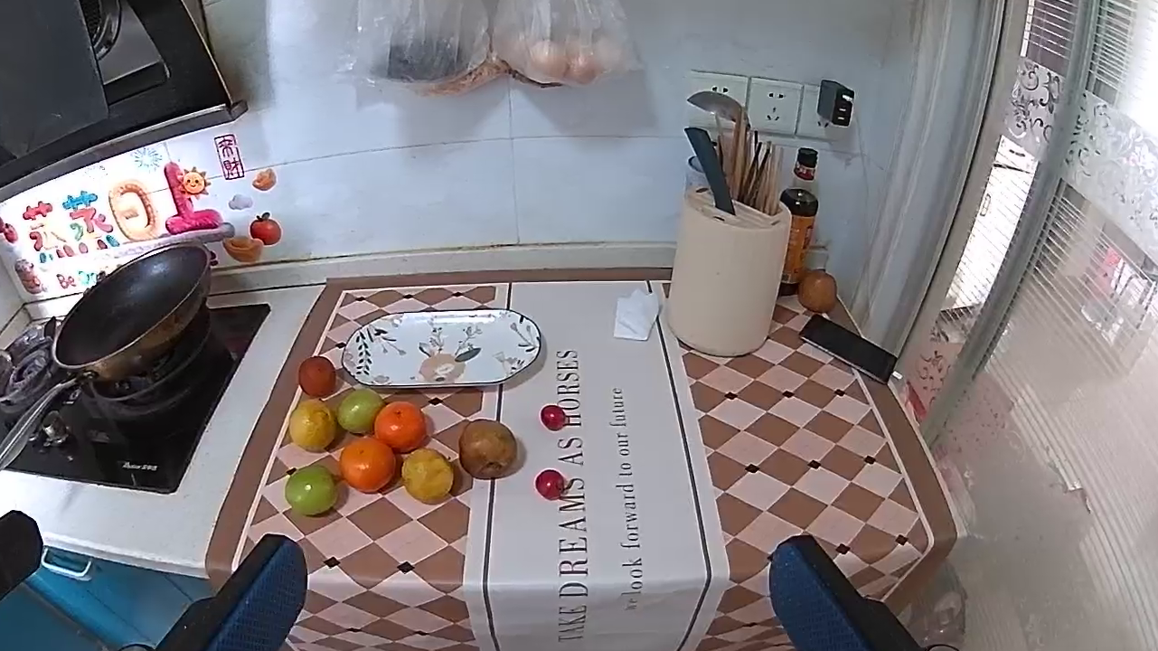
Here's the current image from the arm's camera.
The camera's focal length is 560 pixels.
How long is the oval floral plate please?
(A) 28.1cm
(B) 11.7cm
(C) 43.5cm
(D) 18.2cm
A
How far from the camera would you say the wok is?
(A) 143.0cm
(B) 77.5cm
B
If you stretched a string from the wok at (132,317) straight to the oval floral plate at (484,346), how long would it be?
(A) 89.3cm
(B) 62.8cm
B
